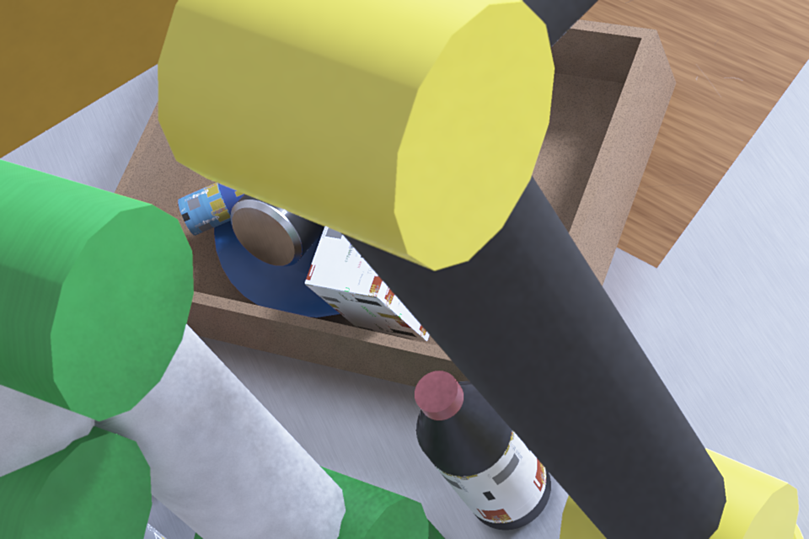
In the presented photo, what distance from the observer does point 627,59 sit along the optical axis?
1488 millimetres

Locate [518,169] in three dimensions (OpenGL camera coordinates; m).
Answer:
(0.045, 0.039, -0.747)

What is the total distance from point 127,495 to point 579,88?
0.648 metres

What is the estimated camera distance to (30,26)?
287.5cm

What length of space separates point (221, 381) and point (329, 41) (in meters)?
0.409

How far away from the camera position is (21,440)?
0.958 meters

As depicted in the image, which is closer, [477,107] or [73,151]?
[477,107]

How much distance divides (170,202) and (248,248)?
0.469 feet

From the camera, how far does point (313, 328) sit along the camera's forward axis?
1.424 meters

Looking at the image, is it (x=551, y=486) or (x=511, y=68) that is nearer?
(x=511, y=68)

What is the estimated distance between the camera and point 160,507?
4.865 feet

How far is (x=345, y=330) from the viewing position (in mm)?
1414

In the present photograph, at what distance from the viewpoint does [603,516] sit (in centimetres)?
107.6

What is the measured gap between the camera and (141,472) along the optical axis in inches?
40.59

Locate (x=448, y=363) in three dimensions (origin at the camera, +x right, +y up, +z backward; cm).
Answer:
(3.2, -6.8, -138.0)

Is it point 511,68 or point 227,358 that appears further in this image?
point 227,358

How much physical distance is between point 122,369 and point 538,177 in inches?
24.88
